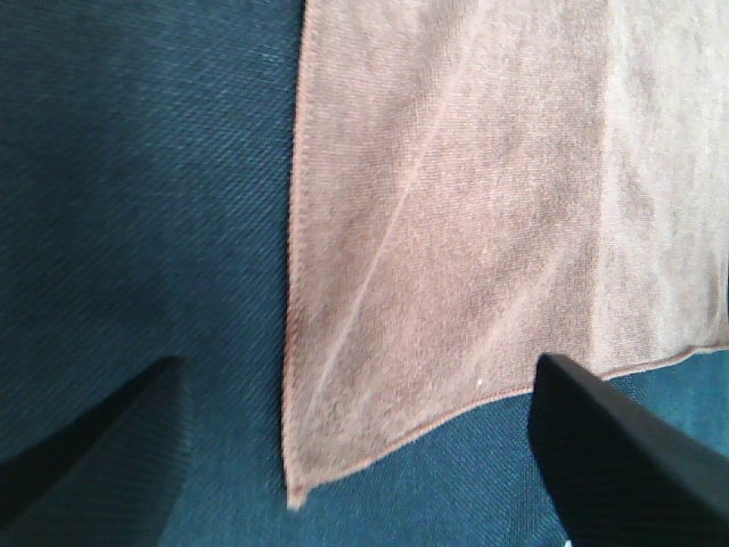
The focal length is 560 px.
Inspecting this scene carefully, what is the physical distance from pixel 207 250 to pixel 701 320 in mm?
310

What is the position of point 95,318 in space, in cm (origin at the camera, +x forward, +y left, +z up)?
(13.5, 6.4, -1.7)

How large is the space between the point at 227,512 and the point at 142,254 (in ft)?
0.25

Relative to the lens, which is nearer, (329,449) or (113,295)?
(113,295)

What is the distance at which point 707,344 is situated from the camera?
346 mm

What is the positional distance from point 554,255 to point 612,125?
0.232ft

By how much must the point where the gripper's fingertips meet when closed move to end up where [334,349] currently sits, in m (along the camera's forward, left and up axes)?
(0.057, 0.009, 0.000)

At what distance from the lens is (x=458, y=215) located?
207mm

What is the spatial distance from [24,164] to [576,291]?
0.22 metres

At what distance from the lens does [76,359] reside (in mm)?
133

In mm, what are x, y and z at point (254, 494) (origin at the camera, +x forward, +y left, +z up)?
(164, 31, -71)

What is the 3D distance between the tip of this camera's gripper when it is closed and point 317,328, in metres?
0.06

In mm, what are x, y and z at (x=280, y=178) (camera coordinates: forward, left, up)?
(161, 23, 20)

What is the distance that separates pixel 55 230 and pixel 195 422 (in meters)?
0.06

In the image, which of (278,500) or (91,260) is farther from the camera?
(278,500)

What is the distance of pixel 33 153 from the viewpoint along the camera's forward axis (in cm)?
12.5

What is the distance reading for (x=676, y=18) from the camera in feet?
0.96

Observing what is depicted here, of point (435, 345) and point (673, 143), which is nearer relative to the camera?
point (435, 345)

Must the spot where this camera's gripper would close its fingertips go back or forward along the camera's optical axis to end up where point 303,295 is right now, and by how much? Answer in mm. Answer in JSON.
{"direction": "forward", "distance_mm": 48}

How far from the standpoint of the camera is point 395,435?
197 millimetres

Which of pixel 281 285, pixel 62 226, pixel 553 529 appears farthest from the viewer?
pixel 553 529

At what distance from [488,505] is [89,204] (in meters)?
0.19

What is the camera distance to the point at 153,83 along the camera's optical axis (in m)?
0.14

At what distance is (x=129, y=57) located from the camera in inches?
5.30

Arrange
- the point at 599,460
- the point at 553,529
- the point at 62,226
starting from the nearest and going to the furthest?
1. the point at 599,460
2. the point at 62,226
3. the point at 553,529

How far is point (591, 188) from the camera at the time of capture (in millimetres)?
255

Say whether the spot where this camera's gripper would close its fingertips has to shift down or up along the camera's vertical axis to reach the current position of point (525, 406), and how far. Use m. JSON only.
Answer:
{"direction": "down", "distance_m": 0.036}
